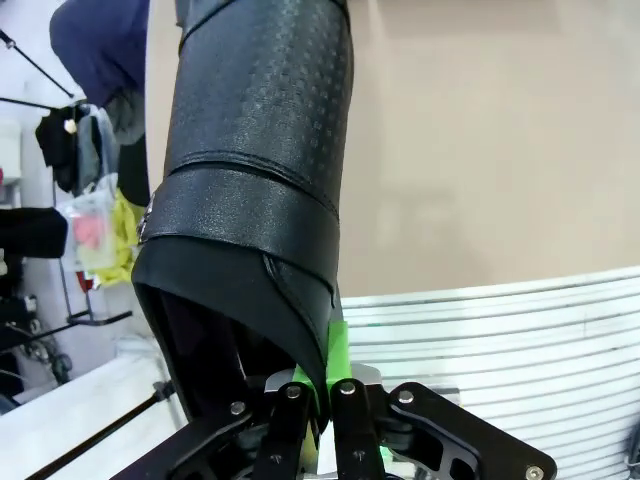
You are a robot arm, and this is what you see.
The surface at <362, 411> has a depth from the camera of 10 centimetres.
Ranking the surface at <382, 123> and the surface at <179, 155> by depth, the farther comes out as the surface at <382, 123>.
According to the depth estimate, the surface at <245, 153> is 10 centimetres from the camera.
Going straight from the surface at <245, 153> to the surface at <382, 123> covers 30 centimetres.
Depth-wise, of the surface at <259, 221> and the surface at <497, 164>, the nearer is the surface at <259, 221>.
